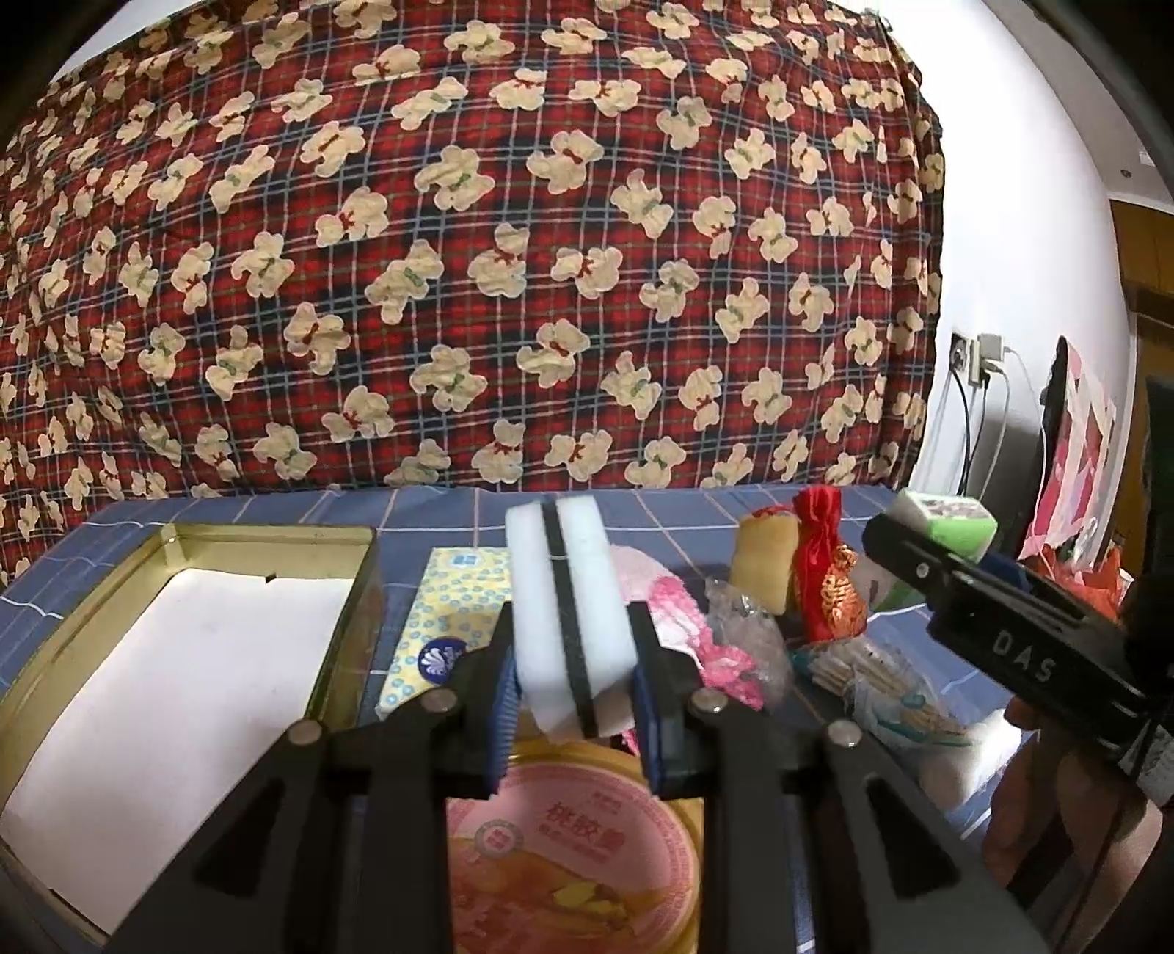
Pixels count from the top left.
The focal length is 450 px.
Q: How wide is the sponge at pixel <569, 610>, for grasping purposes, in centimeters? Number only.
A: 2.6
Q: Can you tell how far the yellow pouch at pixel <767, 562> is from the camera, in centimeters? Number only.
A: 27.0
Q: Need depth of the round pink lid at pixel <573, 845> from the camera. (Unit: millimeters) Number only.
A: 99
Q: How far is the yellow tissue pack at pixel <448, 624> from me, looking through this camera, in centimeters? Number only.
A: 18.9
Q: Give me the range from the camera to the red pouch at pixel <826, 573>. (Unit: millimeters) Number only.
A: 249
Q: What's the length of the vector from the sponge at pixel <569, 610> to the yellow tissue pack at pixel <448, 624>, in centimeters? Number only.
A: 10.6
